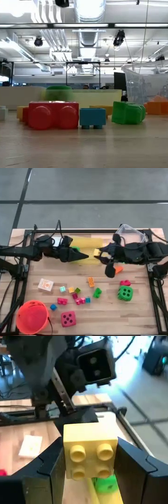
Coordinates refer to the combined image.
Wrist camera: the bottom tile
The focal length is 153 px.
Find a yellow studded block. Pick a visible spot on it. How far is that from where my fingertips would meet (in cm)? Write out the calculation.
Where the fingertips would meet: pixel (91, 444), depth ≈ 10.9 cm
Yellow studded block: pixel (90, 450), depth ≈ 8.6 cm
Ahead = object depth − fingertip depth = 8.6 − 10.9 = -2.3 cm
Right of the fingertips ≈ -0.2 cm
Down from the fingertips ≈ -0.1 cm
Straight-line distance = √(ahead² + right² + down²) = √((-2.3)² + (-0.2)² + (-0.1)²) = 2.3 cm
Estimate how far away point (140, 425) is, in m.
2.07
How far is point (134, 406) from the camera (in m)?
2.41
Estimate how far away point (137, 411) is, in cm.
230.7
